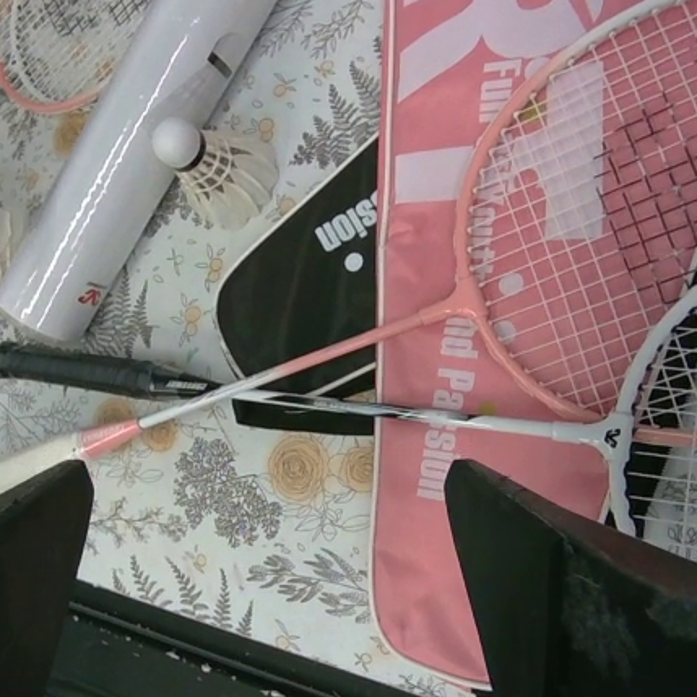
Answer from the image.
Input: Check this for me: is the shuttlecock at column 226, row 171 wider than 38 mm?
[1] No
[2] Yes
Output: 2
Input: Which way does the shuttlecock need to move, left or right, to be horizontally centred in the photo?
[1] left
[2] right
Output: 2
